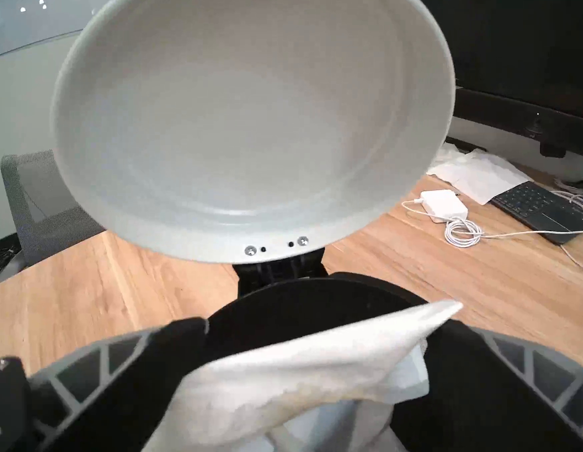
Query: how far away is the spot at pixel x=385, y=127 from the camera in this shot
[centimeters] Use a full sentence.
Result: The z-distance from the camera to the spot at pixel x=385, y=127 is 17.8 centimeters.
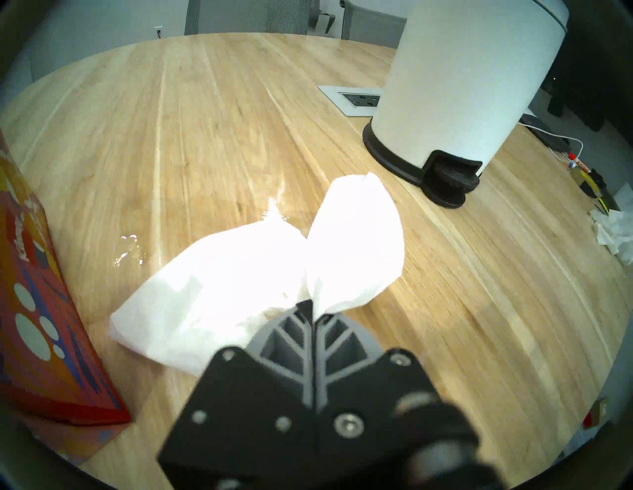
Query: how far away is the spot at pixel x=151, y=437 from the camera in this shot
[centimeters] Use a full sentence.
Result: The z-distance from the camera to the spot at pixel x=151, y=437 is 10.8 centimeters.
